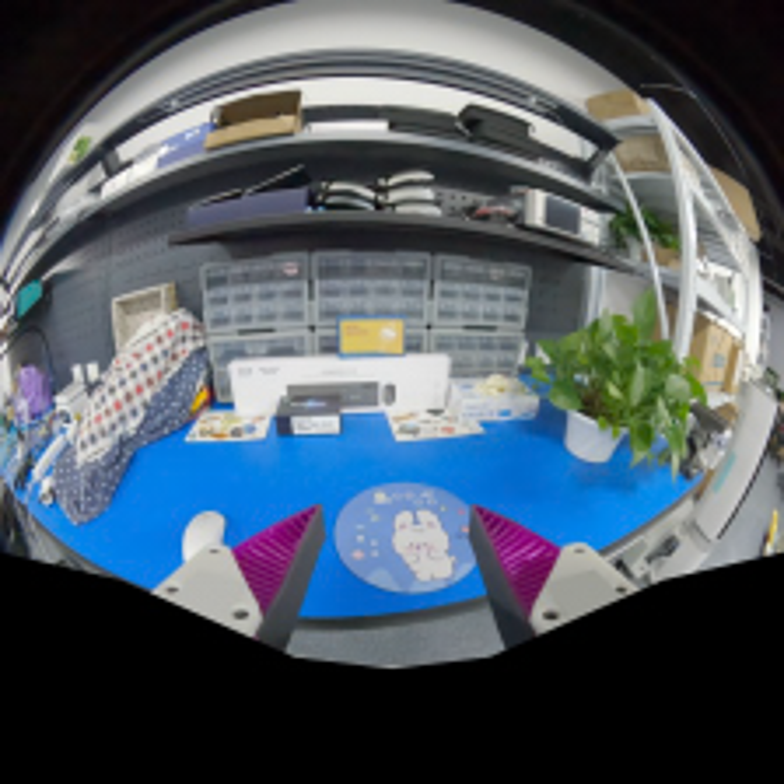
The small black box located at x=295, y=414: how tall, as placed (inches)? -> 2.1
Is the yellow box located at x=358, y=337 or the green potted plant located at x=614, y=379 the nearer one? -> green potted plant
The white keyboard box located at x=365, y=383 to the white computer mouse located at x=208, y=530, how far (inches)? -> 18.8
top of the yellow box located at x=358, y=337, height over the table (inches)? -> 8.7
